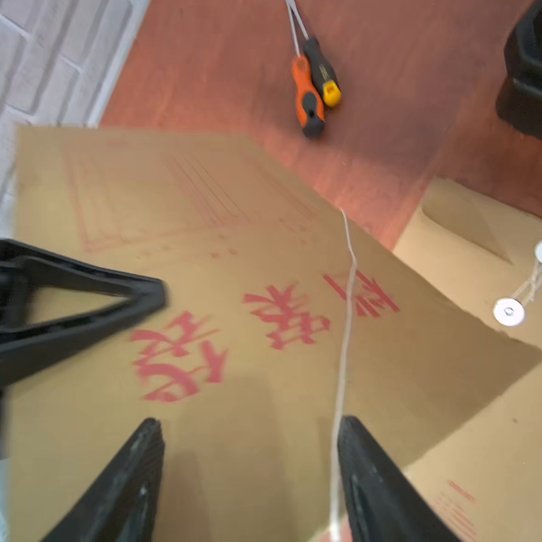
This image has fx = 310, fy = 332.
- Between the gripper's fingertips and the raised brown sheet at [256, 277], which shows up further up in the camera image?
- the raised brown sheet at [256, 277]
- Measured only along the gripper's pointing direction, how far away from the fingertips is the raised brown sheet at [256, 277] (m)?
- 0.096 m
